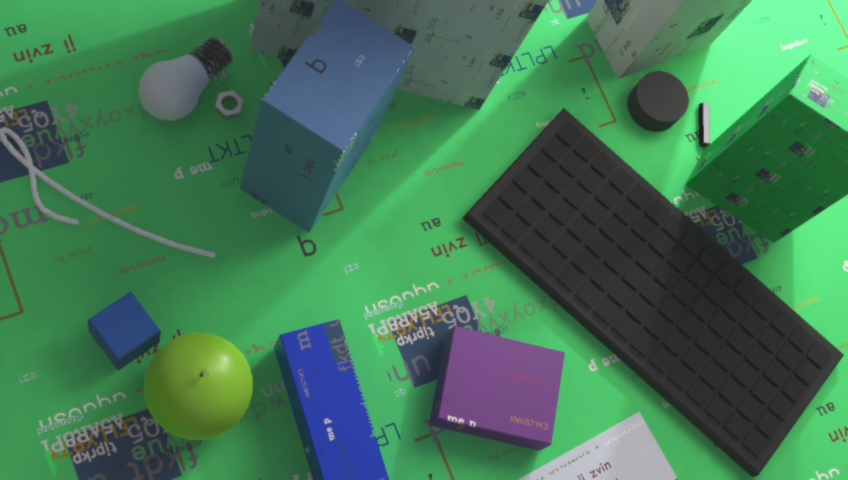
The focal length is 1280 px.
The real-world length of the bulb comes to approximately 0.08 metres.
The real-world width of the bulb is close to 0.03 metres.
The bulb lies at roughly 0.94 metres from the camera.
